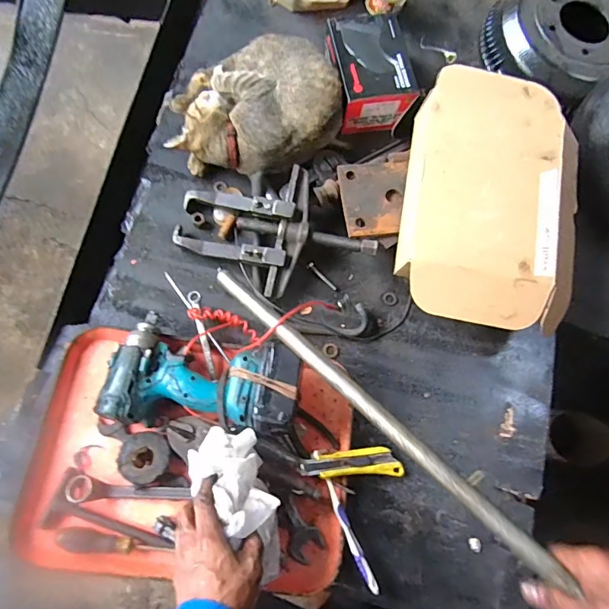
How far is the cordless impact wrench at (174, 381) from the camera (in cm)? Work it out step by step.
Edge pixels: (109, 362), (294, 406)
Physical size across the line of sight ≈ 24.2 cm
Apparent size = √((294 − 109)² + (406 − 362)²) = 190 px
Focal length ≈ 440 px
Depth = focal length × physical size ÷ apparent size = 440 × 24.2 ÷ 190 = 56.0 cm
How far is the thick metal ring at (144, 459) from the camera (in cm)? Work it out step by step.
Edge pixels: (145, 431), (144, 486)
Physical size across the line of sight ≈ 7.1 cm
Apparent size = √((145 − 144)² + (486 − 431)²) = 55 px
Depth = focal length × physical size ÷ apparent size = 440 × 7.1 ÷ 55 = 56.8 cm
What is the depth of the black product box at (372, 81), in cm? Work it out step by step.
Edge pixels: (365, 13), (383, 131)
Physical size across the line of sight ≈ 20.8 cm
Apparent size = √((383 − 365)² + (131 − 13)²) = 119 px
Depth = focal length × physical size ÷ apparent size = 440 × 20.8 ÷ 119 = 76.9 cm
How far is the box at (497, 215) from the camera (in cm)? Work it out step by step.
Edge pixels: (482, 69), (483, 326)
Physical size across the line of sight ≈ 37.4 cm
Apparent size = √((483 − 482)² + (326 − 69)²) = 257 px
Depth = focal length × physical size ÷ apparent size = 440 × 37.4 ÷ 257 = 64.0 cm
